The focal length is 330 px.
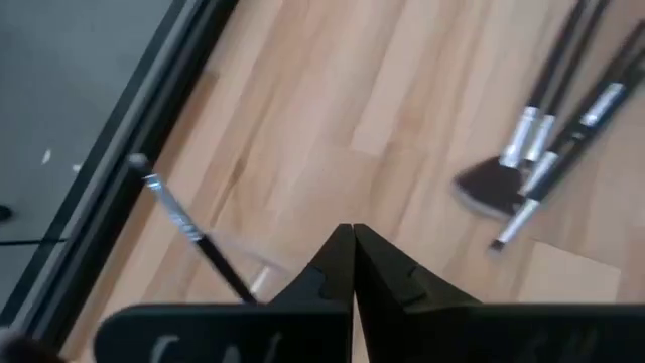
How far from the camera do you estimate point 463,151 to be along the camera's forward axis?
200 mm

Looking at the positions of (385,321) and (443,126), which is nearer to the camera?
(385,321)

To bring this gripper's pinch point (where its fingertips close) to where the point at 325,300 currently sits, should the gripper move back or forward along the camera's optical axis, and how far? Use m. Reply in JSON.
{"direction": "back", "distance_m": 0.050}

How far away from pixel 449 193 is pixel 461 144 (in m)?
0.032

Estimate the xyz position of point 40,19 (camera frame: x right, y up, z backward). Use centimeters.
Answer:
(-140.2, 81.3, -159.8)

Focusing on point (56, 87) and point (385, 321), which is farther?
point (56, 87)

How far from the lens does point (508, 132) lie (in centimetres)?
19.8

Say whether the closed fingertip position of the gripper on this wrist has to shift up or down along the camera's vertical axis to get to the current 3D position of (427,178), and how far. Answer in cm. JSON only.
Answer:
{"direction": "up", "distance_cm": 2.3}

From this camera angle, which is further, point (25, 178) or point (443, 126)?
point (25, 178)

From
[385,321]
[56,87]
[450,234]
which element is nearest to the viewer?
[385,321]

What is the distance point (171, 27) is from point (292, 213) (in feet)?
0.570

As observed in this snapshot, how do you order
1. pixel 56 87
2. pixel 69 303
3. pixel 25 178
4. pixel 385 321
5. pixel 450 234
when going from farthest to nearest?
pixel 56 87
pixel 25 178
pixel 69 303
pixel 450 234
pixel 385 321

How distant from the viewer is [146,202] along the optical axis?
0.233 metres

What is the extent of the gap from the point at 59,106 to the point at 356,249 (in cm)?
183.4

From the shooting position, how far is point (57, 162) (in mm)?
1356

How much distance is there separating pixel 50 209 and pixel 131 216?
1445mm

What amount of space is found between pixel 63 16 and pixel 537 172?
213.1cm

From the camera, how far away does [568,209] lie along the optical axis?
7.13 inches

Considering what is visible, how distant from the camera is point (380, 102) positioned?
0.219 metres

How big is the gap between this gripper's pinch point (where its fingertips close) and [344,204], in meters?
0.097

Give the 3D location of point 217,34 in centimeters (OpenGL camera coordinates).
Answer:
(-8.6, 11.9, -25.8)

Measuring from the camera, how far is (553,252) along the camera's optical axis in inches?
6.98

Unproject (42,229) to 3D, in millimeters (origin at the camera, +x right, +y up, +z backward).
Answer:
(-1124, -178, -1286)

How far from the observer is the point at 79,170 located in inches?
52.26

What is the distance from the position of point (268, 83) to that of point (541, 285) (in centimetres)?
21.4

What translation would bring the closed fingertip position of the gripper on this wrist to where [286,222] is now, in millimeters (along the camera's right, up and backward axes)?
(-35, -5, -100)

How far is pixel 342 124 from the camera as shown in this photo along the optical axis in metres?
0.220
